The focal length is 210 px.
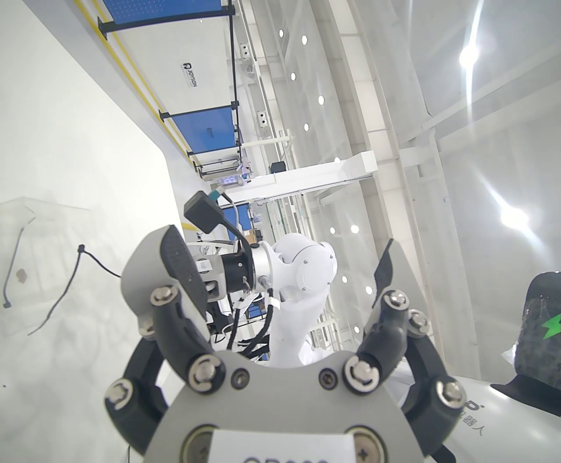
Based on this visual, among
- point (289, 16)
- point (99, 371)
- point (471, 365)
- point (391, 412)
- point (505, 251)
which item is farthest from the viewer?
point (289, 16)

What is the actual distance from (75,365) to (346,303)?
6298 millimetres

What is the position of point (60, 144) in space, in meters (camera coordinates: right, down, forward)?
(-0.313, -0.121, 0.268)

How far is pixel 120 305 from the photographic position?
0.315 meters

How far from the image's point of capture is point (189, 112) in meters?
2.908

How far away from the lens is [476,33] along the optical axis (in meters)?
2.247

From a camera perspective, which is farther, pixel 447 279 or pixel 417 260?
pixel 417 260

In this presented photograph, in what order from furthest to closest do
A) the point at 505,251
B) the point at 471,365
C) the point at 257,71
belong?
the point at 257,71
the point at 471,365
the point at 505,251

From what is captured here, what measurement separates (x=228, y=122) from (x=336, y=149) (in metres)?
2.798

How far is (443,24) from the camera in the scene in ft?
8.544

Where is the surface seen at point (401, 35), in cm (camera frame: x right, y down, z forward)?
(200.3, -338.1, 334.1)

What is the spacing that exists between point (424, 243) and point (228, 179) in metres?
4.406

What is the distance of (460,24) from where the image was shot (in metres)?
2.383

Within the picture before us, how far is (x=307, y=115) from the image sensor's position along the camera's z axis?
216.71 inches

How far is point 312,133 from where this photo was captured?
5628mm

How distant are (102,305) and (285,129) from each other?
20.121 feet

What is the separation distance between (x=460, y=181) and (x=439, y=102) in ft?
4.247

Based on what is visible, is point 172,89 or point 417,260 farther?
point 417,260

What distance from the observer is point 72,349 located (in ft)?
0.697

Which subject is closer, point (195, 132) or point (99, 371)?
point (99, 371)

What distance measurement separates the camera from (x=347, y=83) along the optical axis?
4460 millimetres

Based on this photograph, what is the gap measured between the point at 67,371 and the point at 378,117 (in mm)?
5248

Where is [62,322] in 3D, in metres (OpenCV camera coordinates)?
(-0.243, 0.100, 0.210)
